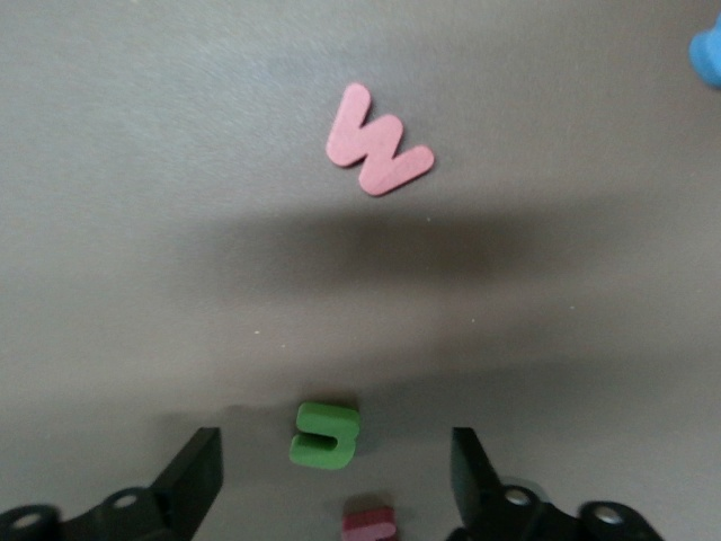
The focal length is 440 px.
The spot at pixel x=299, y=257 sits 16 cm from the camera.
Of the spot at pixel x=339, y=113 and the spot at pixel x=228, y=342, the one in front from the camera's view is the spot at pixel x=339, y=113.
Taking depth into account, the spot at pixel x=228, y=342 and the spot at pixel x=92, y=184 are 7 cm apart.
